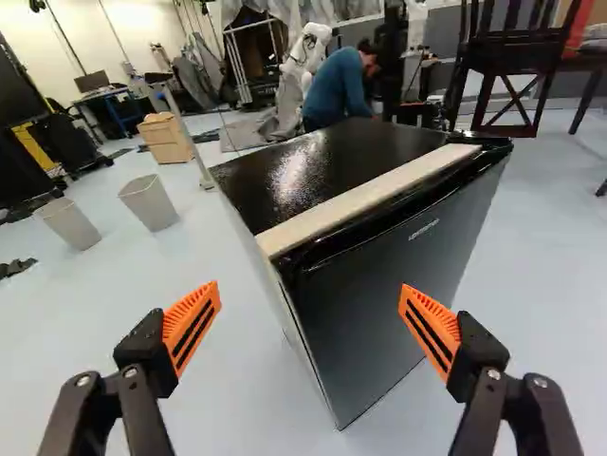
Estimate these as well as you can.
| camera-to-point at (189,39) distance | 20 feet |
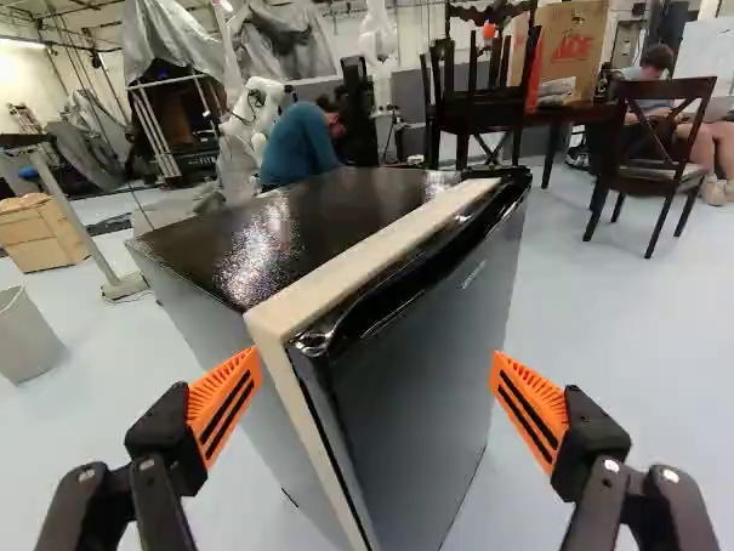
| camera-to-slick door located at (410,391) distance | 1 foot |
